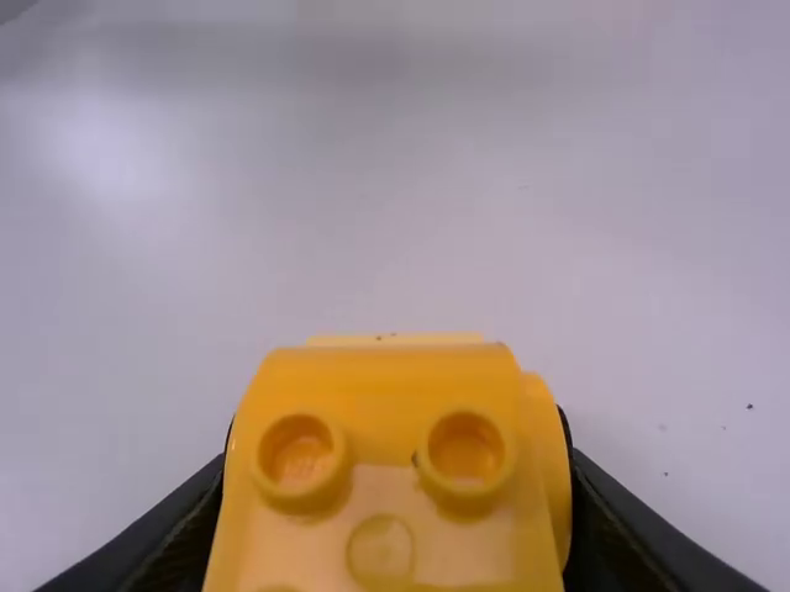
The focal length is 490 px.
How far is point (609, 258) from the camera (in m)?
0.150
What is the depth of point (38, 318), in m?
0.145
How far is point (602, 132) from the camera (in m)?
0.197
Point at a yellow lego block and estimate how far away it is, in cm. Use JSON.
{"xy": [396, 463], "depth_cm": 6.6}
